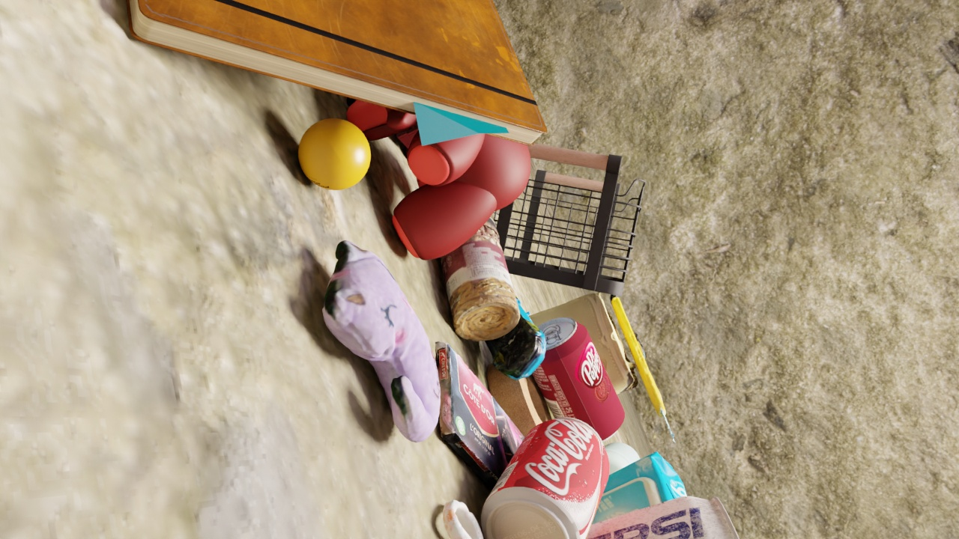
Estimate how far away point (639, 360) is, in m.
0.717
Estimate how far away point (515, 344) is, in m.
0.583
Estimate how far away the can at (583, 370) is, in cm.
64.4
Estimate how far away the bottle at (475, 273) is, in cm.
58.8
